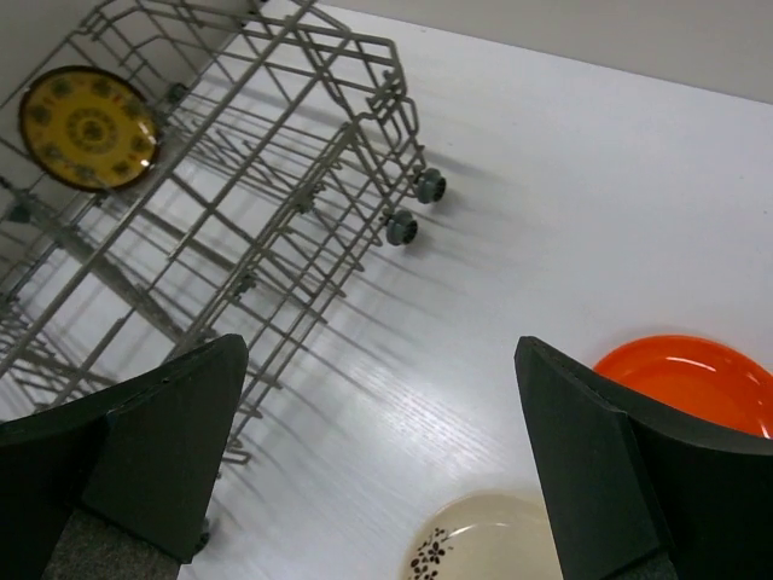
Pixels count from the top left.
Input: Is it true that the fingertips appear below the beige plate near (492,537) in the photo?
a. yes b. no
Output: b. no
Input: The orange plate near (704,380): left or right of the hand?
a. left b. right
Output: b. right
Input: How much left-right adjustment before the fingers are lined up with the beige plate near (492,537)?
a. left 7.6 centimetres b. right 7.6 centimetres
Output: b. right 7.6 centimetres
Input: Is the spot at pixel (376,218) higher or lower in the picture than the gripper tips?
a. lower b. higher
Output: b. higher
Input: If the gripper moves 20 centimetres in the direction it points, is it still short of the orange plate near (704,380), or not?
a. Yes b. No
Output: b. No
